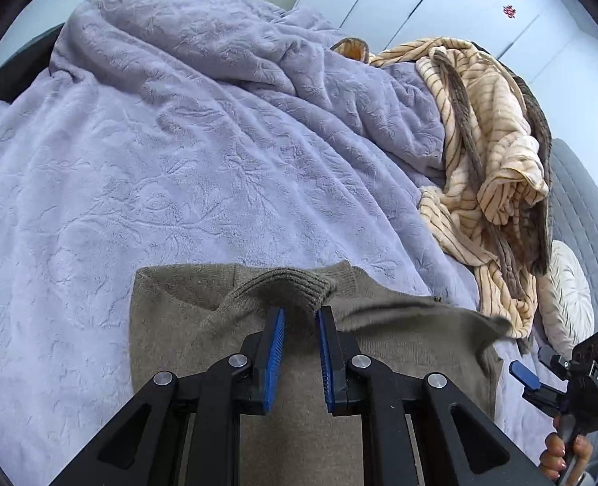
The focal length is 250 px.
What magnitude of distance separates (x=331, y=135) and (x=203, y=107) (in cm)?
17.1

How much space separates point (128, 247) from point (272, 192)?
0.441 ft

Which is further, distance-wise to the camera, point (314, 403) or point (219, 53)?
point (219, 53)

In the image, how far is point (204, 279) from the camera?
155 millimetres

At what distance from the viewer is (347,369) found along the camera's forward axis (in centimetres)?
8.0

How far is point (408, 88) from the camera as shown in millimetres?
388

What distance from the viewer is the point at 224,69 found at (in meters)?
0.257

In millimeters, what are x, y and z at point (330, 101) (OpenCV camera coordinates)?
(50, -224, 340)

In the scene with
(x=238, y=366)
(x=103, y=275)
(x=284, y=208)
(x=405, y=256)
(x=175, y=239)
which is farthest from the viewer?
(x=405, y=256)

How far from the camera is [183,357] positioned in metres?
0.130

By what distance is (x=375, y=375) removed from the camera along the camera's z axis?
72 mm

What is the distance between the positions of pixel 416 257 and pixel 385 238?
58 millimetres

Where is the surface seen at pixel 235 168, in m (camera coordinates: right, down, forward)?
(-0.059, -0.069, 0.214)

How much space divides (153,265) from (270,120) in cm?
21.5

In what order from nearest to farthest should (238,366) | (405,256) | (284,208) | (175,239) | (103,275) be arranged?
(238,366), (103,275), (175,239), (284,208), (405,256)

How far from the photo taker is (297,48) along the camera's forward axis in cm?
29.1

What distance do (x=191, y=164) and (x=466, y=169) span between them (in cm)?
43.0

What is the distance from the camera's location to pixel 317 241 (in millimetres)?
225

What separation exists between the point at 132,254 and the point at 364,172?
0.902 ft

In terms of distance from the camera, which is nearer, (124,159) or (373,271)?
(124,159)

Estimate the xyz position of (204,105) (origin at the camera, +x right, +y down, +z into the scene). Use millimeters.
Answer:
(-102, -149, 221)

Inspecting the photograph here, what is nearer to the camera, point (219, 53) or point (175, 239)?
point (175, 239)

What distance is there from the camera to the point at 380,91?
14.09 inches
